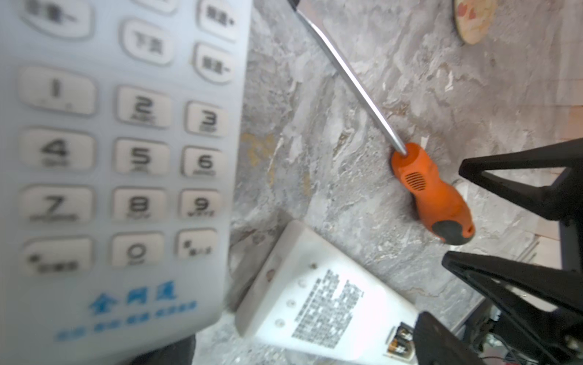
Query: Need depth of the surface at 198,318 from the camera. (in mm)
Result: Approx. 75 mm.
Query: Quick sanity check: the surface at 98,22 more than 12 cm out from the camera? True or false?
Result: False.
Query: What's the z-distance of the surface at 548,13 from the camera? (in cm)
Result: Approx. 26.6 cm.
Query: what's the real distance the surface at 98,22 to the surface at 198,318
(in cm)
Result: Approx. 7.3 cm.
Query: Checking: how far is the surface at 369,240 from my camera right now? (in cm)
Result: Approx. 15.7 cm.
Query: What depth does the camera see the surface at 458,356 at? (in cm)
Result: Approx. 6.7 cm.
